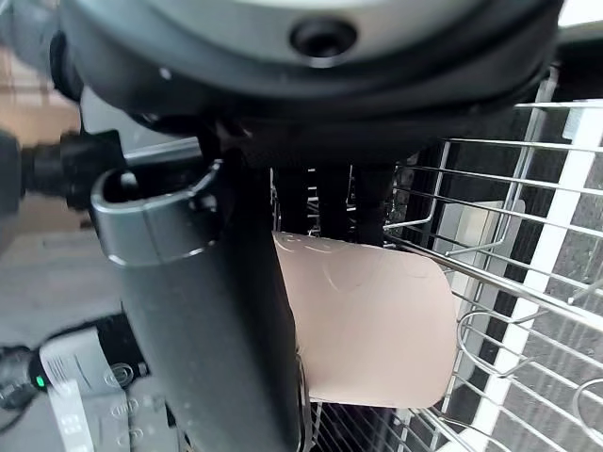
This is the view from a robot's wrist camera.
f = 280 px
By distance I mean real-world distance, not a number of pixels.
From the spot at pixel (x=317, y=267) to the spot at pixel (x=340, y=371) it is 3.9 centimetres.
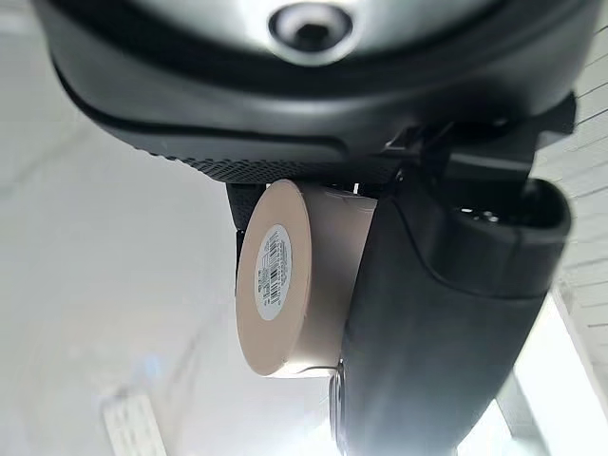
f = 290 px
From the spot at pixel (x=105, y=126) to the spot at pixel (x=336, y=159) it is 4.7 centimetres.
